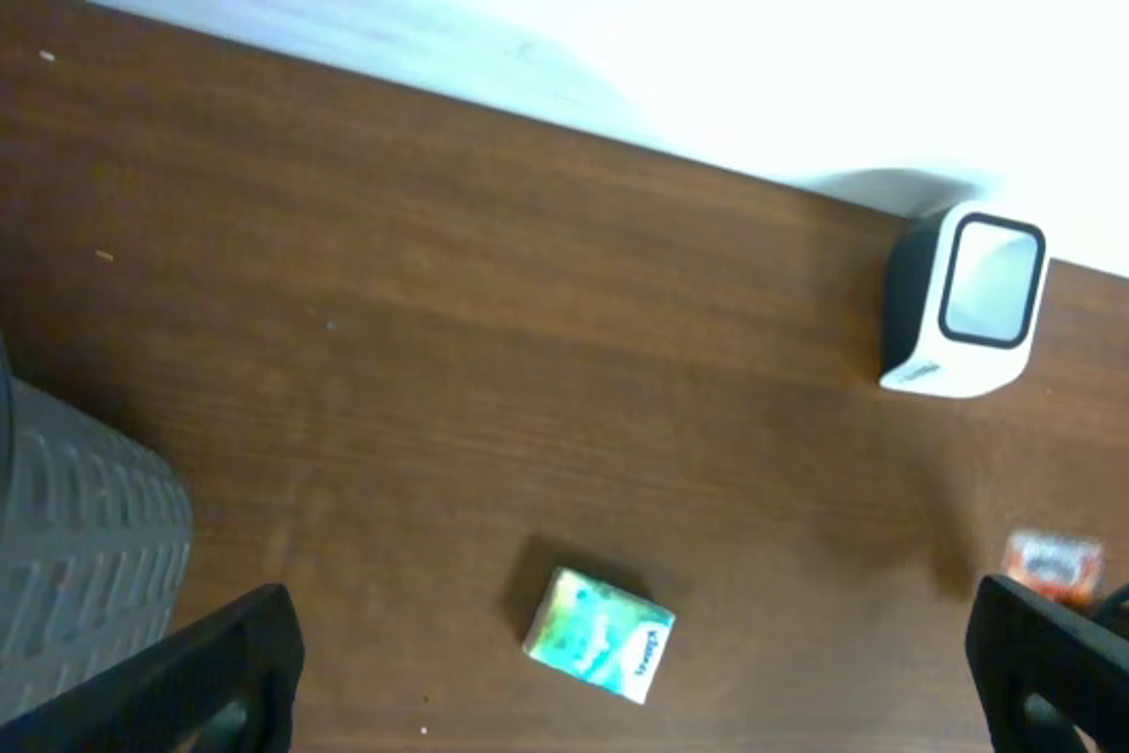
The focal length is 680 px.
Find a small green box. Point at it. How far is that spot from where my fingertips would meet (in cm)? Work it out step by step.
Where the fingertips would meet: at (633, 618), depth ≈ 9.5 cm
Small green box: at (598, 636), depth ≈ 38.8 cm
Forward = object depth - fingertip depth = 38.8 - 9.5 = 29.3 cm
Right of the fingertips ≈ -2.3 cm
Down from the fingertips ≈ 11.4 cm
Total distance = sqrt(forward^2 + right^2 + down^2) = sqrt(29.3^2 + (-2.3)^2 + 11.4^2) = 31.5 cm
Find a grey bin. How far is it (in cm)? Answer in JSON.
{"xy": [78, 498], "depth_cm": 22.1}
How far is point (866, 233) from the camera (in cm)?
53.1
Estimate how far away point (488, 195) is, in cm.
45.5
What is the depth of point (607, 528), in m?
0.43
